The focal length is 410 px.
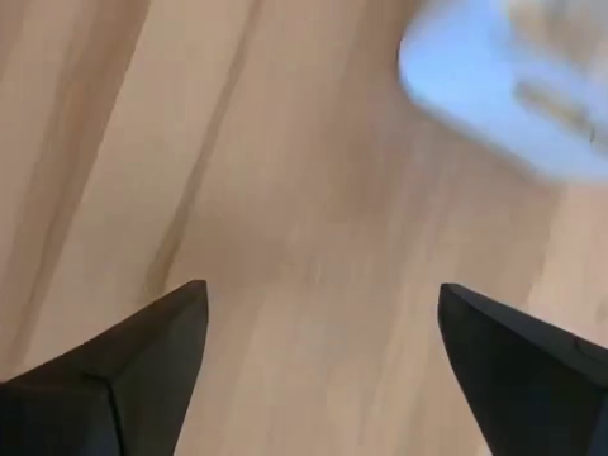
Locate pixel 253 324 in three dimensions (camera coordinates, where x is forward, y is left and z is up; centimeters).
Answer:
(19.4, 2.4, -4.6)

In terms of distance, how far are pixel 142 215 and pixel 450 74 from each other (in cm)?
14.5

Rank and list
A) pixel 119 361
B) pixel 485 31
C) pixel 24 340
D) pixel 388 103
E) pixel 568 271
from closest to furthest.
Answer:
pixel 119 361
pixel 485 31
pixel 24 340
pixel 388 103
pixel 568 271

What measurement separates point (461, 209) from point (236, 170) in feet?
0.39

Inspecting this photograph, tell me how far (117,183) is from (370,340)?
14.2cm

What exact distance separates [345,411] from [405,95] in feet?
0.53

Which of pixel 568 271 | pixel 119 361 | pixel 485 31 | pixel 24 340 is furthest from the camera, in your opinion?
pixel 568 271

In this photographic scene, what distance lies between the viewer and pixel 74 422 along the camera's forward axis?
4.8 centimetres

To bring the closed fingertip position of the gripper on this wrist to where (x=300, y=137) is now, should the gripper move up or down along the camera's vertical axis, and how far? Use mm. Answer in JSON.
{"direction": "up", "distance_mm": 62}

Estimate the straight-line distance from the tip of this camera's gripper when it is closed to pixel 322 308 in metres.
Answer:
0.09

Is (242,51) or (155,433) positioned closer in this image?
(155,433)

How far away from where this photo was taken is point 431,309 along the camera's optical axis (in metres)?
0.21

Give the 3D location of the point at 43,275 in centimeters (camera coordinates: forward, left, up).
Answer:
(17.4, 11.3, -2.1)

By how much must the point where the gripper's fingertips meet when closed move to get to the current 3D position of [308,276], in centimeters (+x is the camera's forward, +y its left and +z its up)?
(9.0, 0.5, -0.5)

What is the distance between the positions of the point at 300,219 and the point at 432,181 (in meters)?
0.07

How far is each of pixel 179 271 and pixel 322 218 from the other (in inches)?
2.83

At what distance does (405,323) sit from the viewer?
212 millimetres

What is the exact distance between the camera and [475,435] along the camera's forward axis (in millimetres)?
222

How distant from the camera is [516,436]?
3.06 inches

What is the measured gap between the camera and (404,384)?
0.21 meters

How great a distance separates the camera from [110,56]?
0.584ft

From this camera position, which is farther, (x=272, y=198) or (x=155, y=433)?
(x=272, y=198)

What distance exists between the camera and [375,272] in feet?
0.68

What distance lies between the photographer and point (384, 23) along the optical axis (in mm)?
206

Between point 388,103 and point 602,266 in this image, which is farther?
point 602,266

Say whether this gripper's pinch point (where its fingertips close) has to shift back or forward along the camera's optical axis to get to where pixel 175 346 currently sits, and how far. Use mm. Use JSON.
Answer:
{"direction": "back", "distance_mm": 29}

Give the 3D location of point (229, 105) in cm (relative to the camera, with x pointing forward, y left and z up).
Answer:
(19.0, 3.5, 5.7)
